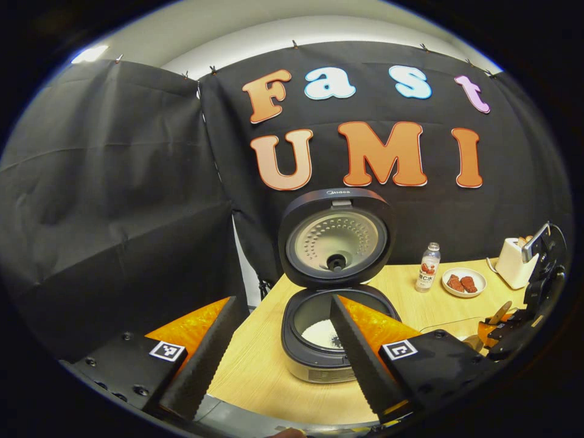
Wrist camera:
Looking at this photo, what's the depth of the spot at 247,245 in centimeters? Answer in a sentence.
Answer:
I'd estimate 114cm.
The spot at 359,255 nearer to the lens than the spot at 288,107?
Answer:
Yes.
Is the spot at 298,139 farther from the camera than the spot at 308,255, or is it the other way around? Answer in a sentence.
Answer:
It's the spot at 298,139.
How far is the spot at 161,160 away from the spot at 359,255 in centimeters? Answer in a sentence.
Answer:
I get 83cm.
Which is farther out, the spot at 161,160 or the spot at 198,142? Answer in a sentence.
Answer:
The spot at 198,142, it's more distant.
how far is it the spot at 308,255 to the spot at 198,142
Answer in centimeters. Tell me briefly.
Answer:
92cm
